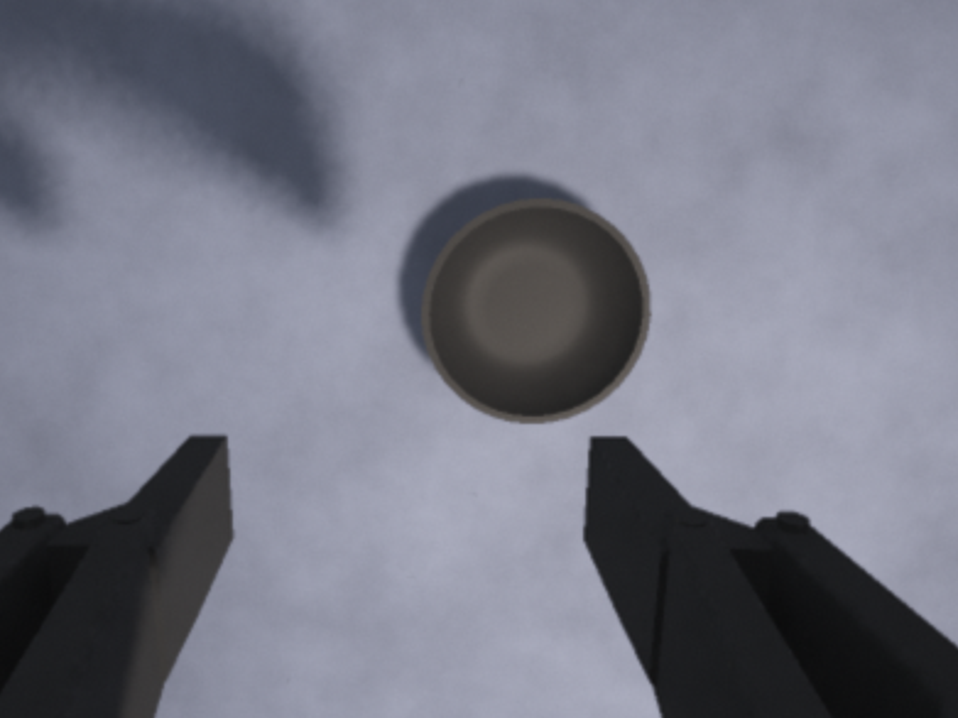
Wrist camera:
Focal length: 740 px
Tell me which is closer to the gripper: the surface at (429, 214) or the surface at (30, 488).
the surface at (429, 214)

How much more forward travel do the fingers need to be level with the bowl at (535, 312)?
about 0.145 m

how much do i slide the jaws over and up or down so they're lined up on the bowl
right 0.050 m, up 0.006 m

